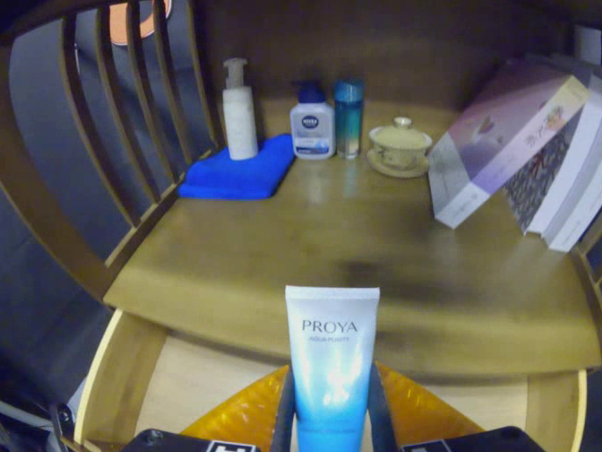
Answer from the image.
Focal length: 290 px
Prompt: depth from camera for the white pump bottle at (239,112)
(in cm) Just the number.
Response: 38.4

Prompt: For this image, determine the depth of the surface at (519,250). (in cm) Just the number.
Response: 24.6

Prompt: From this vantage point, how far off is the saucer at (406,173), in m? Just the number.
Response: 0.351

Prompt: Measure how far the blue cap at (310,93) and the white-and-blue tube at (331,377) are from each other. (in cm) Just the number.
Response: 36.7

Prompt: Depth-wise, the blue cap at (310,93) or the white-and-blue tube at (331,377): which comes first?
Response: white-and-blue tube

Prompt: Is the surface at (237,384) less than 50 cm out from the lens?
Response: Yep

